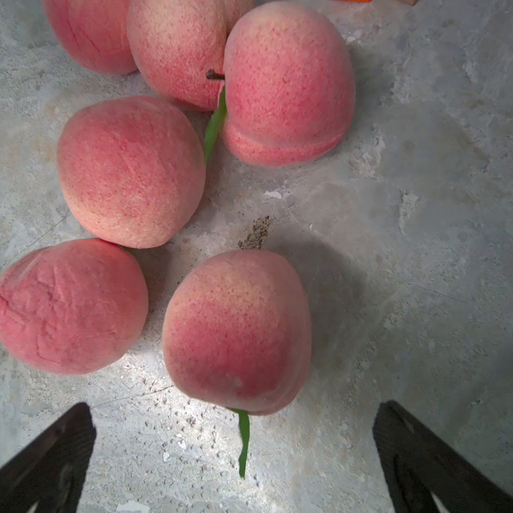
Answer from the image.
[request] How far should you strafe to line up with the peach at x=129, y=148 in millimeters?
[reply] left: 47
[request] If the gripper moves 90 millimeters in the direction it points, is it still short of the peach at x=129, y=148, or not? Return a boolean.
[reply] false
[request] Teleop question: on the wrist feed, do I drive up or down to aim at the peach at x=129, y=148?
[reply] up
